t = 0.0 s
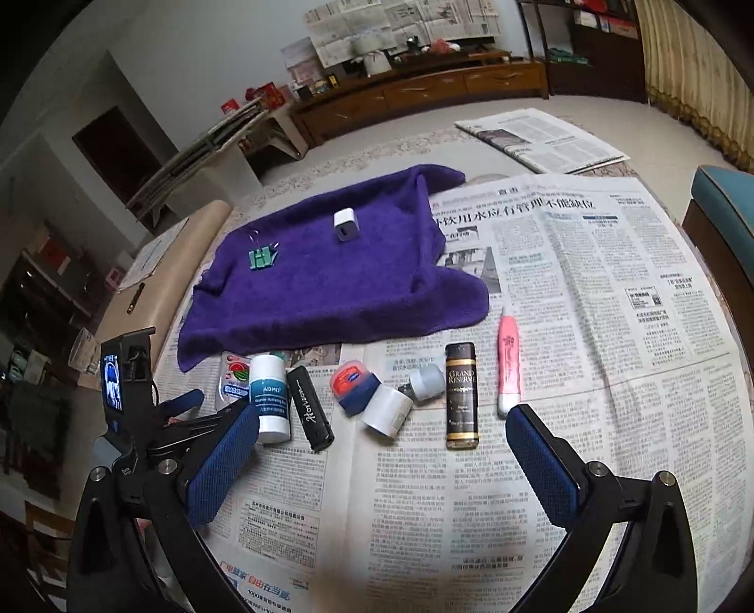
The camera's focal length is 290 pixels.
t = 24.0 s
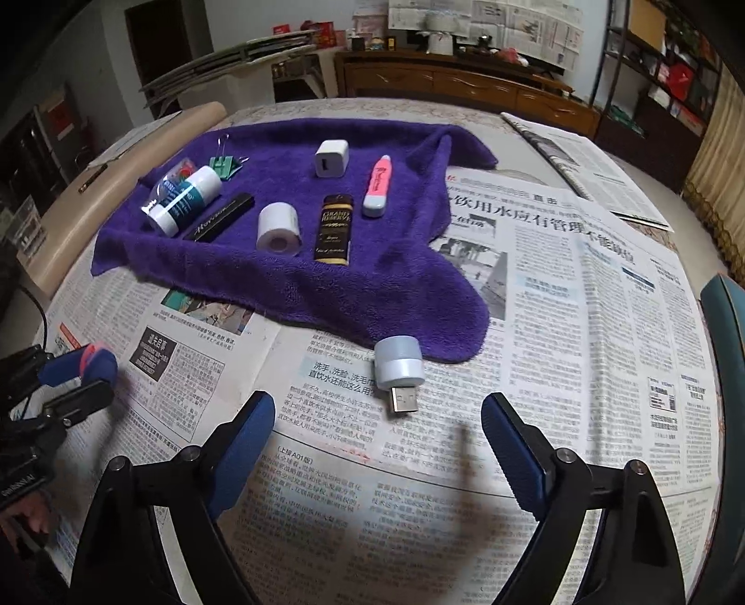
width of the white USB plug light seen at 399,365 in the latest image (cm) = 2.3
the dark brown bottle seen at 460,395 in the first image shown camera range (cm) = 19.4
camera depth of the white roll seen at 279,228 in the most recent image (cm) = 16.0
